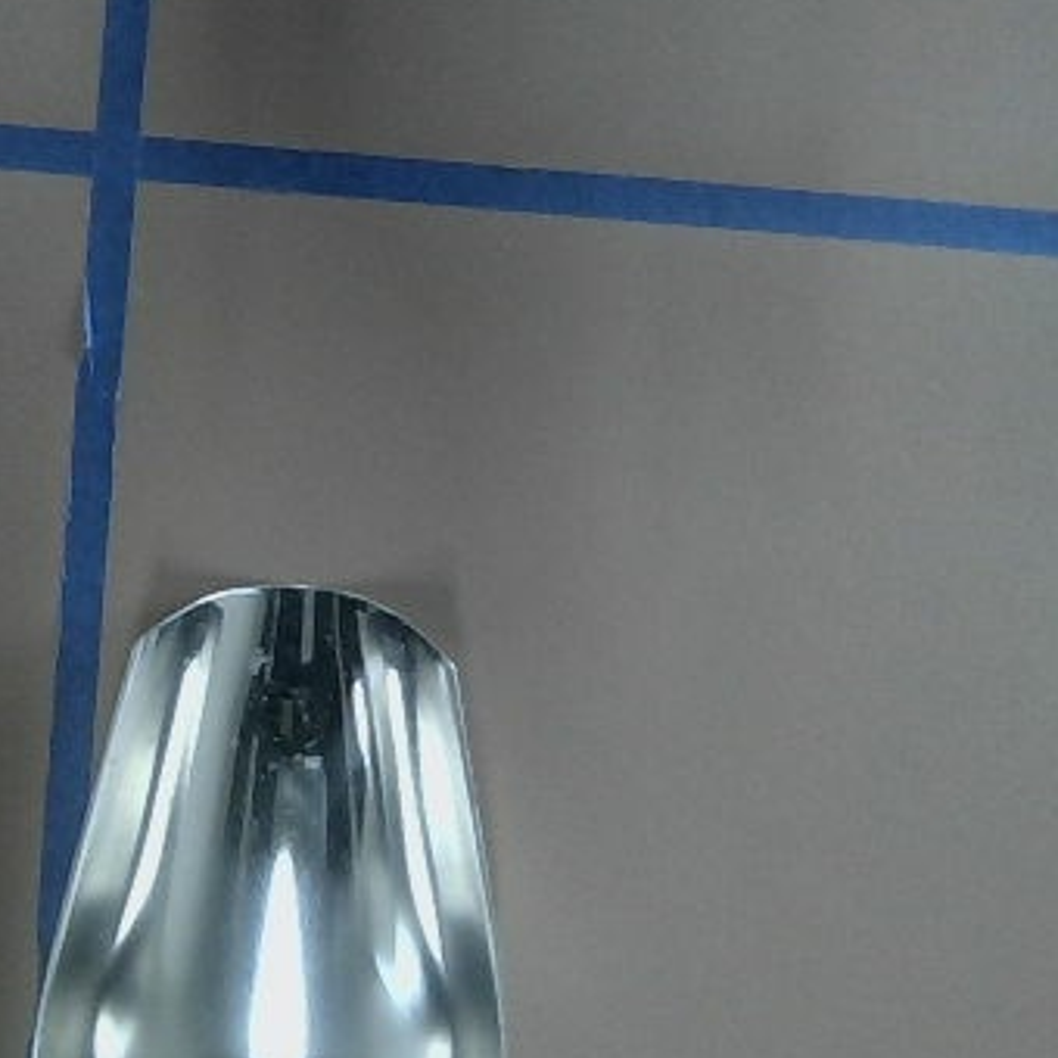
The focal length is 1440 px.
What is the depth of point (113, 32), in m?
0.325
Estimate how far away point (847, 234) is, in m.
0.329
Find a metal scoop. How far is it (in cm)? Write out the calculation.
Position in the image: (272, 1025)
Edge pixels: (51, 953), (493, 953)
Span in pixels = 493 − 51 = 442 px
Physical span ≈ 9.6 cm
Depth = focal length × physical span / span in pixels = 1440 × 9.6 / 442 = 31.3 cm
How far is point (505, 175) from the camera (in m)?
0.327
